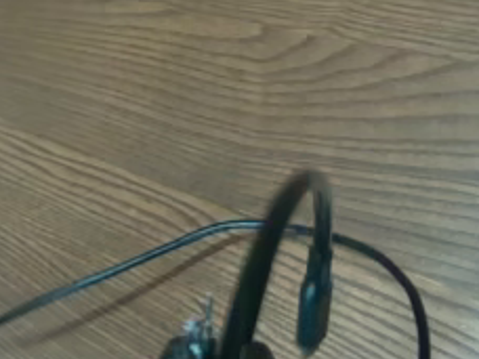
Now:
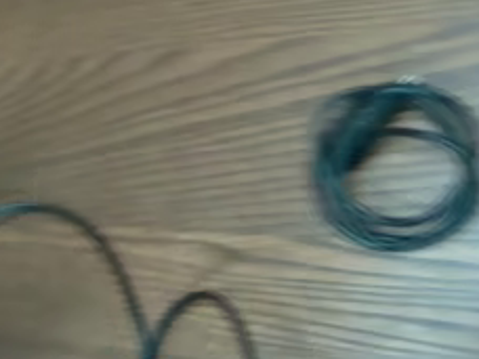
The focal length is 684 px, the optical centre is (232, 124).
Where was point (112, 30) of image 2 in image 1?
[457, 32]
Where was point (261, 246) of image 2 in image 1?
out of view
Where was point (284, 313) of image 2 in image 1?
out of view
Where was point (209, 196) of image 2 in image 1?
out of view
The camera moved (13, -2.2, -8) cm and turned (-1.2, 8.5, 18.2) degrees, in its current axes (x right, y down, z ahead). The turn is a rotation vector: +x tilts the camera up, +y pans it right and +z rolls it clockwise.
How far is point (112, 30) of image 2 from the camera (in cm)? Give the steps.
Same point in image 1: (457, 32)
Lens distortion: small
With the camera's turn undone = (457, 32) rotated by (1.2, -8.5, -18.2) degrees = (311, -27)
Parallax in x = 311 - 112 = 199 px
Pixels from centre = 311 - 232 = 79 px
Depth = (focal length × move right - pixels from centre × move ahead) / parallax = (684 × 13 - 79 × (-8)) / 199 = (8892 - (-632)) / 199 = 9524 / 199 = 47.9 cm
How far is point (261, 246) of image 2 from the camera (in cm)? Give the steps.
Same point in image 1: out of view, so can't triangulate
Depth by eye ≈ 39.1 cm
